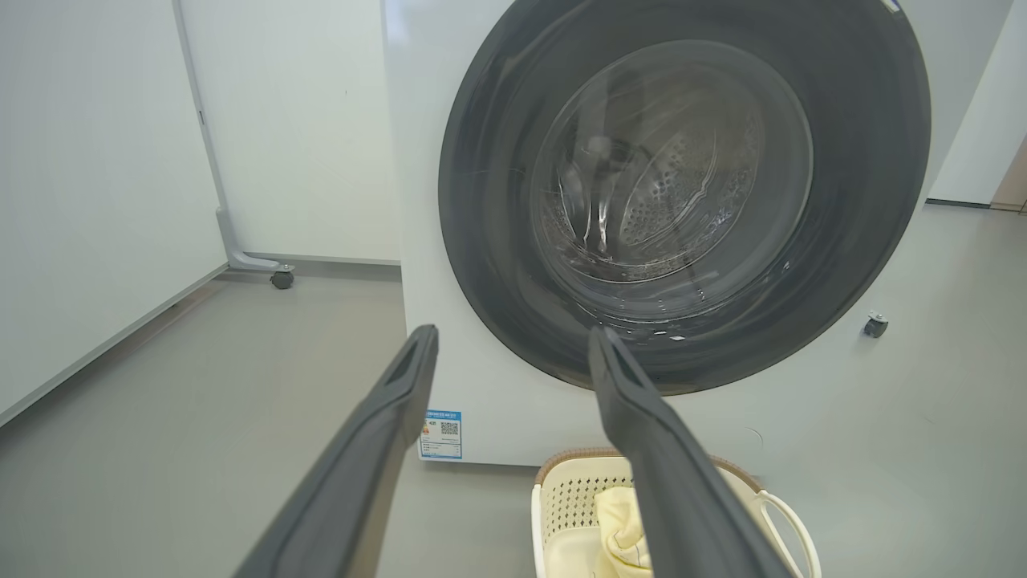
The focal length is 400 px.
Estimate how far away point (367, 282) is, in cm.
120.3
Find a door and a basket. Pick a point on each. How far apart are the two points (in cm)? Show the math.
Door: at (497, 160), depth ≈ 39.7 cm
Basket: at (562, 498), depth ≈ 52.3 cm
Offset in the image plane ≈ 41.7 cm
Depth offset = 52.3 - 39.7 = 12.6 cm
Total distance = √(offset in the image plane² + depth offset²) = √(41.7² + 12.6²) = 43.6 cm
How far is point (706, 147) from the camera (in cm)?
43.0
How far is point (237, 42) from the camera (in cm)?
92.9
